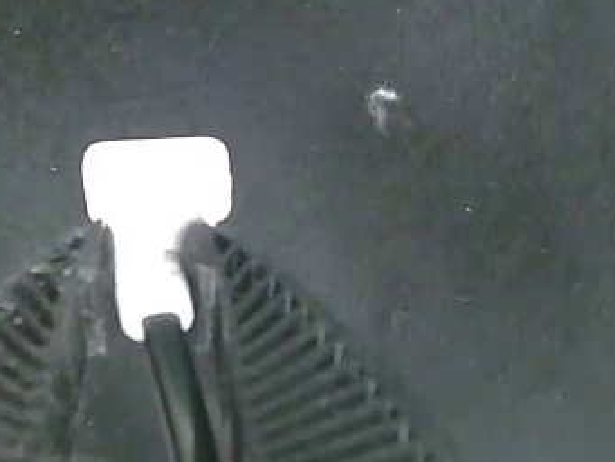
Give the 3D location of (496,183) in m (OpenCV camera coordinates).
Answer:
(0.060, -0.016, 0.274)

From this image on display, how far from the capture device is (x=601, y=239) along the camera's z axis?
292mm

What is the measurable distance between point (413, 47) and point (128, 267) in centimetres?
14.6

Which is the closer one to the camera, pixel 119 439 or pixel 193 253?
pixel 193 253

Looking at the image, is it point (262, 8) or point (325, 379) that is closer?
point (325, 379)

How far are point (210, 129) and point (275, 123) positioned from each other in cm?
2.0

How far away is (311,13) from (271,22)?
0.012 m

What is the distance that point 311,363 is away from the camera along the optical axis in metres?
0.101

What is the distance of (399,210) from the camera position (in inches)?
10.56

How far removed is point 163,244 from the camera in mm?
134

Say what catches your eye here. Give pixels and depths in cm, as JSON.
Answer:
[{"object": "white connector", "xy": [157, 186], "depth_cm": 13.6}]

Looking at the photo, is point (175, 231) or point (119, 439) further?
point (119, 439)

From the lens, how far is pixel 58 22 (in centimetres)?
21.7

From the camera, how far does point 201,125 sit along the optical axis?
0.240m

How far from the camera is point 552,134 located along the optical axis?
27.3 centimetres

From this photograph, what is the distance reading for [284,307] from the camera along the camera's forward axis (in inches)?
4.32

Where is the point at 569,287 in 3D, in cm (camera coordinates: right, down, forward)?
(8.7, 1.8, 29.6)
